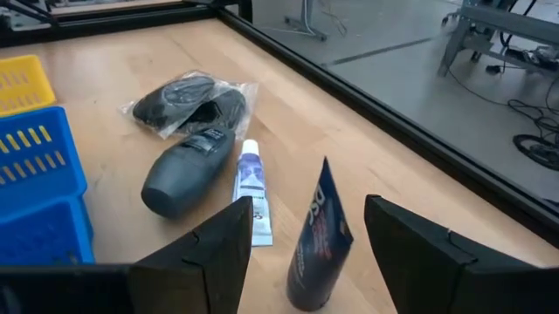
### Moving forward 20 centimeters along where it's aimed, does the hand stay short of the dark bottle? True or false?
False

### Is my end effector aligned on the small dark-blue tube inside 5 centimeters? True or false?
True

### The small dark-blue tube: still ahead of the fingertips after they advance 3.2 centimeters in the direction they face? True or false?
False

### Whether the dark bottle is to the gripper's right. True or false?
False

